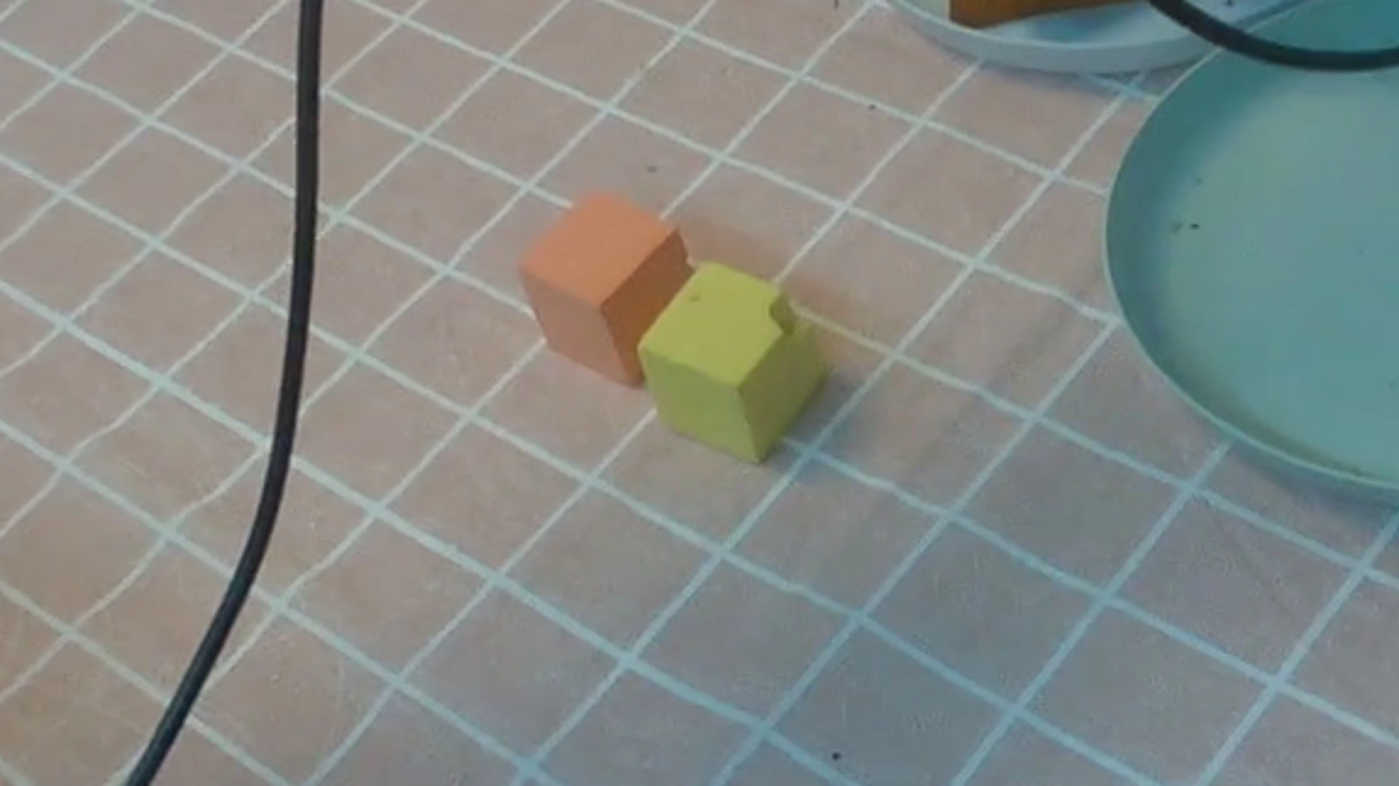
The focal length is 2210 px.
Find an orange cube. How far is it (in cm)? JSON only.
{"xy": [609, 267], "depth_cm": 62.6}
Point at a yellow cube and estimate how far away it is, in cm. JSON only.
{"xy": [728, 360], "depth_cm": 59.6}
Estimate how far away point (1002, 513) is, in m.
0.58
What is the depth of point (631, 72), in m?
0.73
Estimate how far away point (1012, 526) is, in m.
0.58
